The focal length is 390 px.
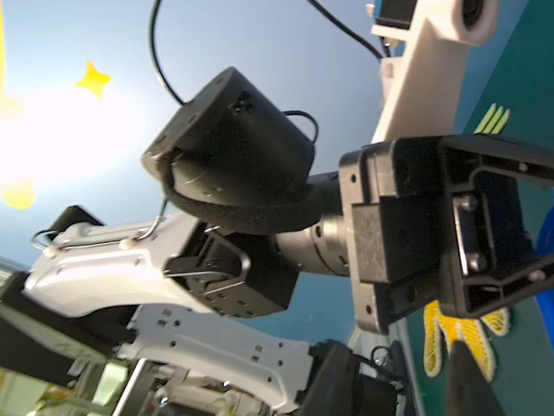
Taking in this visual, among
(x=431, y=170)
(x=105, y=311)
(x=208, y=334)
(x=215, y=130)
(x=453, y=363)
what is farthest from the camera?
(x=208, y=334)

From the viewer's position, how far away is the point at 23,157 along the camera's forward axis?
32.61 inches

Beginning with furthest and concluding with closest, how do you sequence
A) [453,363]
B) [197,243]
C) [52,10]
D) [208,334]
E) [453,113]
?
[52,10] → [208,334] → [197,243] → [453,113] → [453,363]

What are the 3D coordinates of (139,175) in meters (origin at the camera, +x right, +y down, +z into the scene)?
(-0.232, -0.063, 0.811)

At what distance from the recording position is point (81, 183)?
83.1cm

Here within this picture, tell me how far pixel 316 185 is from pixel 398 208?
3.38 inches

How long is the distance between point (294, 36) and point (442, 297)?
615mm

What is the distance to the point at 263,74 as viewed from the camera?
714 mm

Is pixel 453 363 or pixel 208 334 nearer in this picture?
pixel 453 363

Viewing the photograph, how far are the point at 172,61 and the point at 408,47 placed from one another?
64.9 cm

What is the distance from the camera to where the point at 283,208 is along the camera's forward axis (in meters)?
0.215

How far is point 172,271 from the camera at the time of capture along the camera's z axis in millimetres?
294

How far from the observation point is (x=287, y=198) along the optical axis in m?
0.216

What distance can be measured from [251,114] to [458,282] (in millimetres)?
123

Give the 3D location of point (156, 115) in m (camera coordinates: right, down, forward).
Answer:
(-0.198, -0.157, 0.763)

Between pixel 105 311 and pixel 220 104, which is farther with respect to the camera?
pixel 105 311

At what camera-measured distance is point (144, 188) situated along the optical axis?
2.686 feet

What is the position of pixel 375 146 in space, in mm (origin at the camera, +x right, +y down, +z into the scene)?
(37, -21, 142)

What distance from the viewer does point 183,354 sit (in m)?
0.479

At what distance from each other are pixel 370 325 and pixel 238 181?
0.096 metres

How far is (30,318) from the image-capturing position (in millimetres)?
434

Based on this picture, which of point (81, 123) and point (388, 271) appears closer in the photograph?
point (388, 271)

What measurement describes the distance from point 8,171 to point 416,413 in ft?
2.526
